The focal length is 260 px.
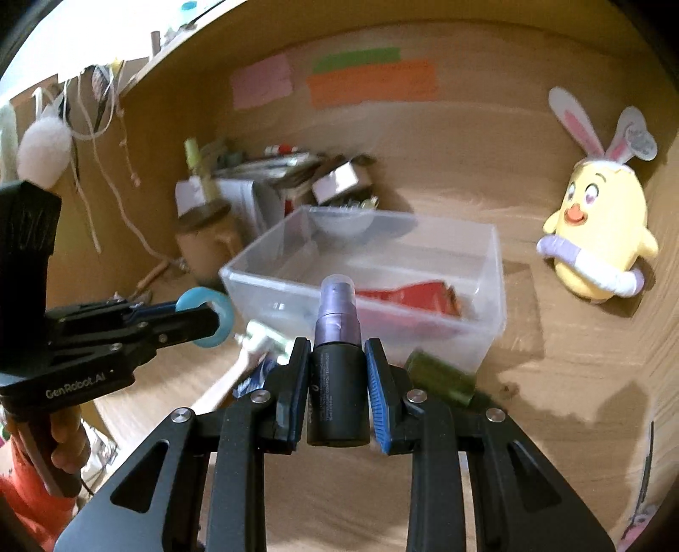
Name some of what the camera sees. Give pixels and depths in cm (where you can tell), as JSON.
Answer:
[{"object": "dark spray bottle", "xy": [338, 374], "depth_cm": 10.1}, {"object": "clear bin", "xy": [488, 306]}]

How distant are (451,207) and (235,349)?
1.217ft

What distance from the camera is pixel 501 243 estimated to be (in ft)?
1.145

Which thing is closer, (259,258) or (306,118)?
(259,258)

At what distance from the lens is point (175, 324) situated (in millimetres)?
125

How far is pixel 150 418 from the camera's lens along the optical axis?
196 millimetres

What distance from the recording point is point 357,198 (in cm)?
39.4

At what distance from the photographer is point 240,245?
0.299 meters

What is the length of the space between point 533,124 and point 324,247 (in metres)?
0.370

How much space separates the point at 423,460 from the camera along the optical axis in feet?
0.171

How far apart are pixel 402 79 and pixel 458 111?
9.3 centimetres

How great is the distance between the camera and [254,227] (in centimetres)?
35.9

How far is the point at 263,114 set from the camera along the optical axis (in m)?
0.411

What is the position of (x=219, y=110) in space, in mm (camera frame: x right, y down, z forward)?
(-248, -369, 435)

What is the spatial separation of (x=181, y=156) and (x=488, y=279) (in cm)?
56.3

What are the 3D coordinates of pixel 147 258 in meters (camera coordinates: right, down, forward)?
(-0.359, -0.045, 0.409)

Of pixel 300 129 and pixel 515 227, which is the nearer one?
pixel 515 227

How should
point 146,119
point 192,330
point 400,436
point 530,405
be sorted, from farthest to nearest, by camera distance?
1. point 146,119
2. point 530,405
3. point 192,330
4. point 400,436
